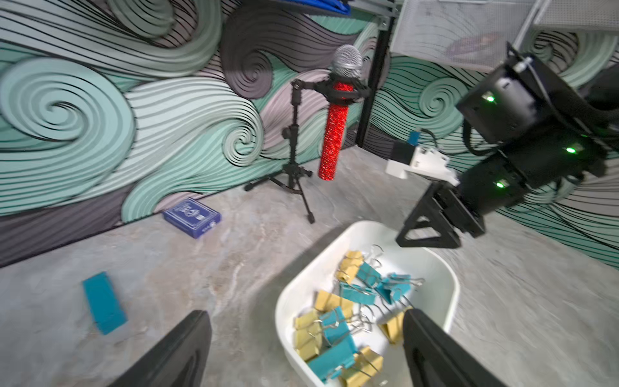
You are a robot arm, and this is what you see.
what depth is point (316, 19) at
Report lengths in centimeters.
52.5 cm
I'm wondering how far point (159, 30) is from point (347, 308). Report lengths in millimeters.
501 mm
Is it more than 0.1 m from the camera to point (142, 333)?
yes
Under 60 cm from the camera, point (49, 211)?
yes
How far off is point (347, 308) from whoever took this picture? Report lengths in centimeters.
30.8 cm
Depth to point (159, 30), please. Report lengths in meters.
0.351 m
